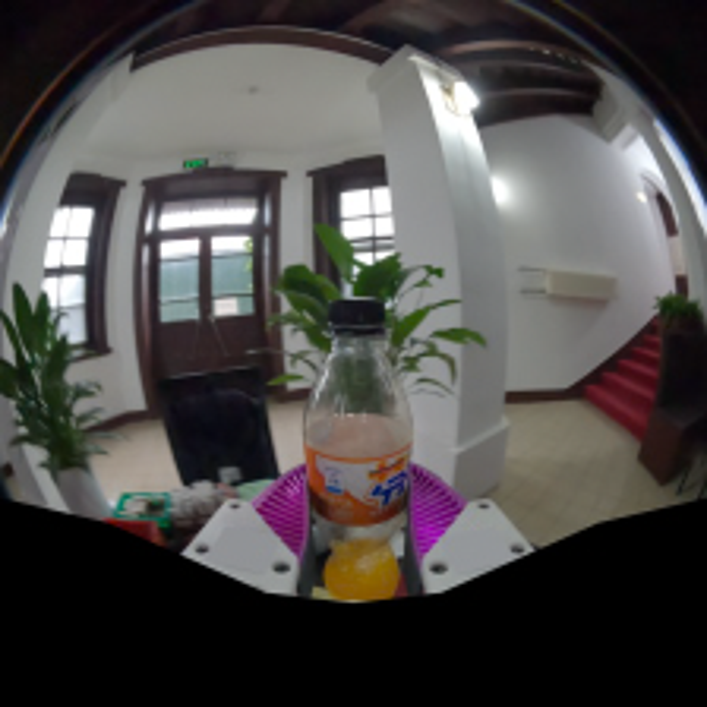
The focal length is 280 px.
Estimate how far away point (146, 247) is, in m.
2.48
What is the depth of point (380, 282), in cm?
46.3
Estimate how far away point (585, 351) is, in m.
2.42
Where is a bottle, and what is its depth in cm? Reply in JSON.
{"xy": [358, 415], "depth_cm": 10.3}
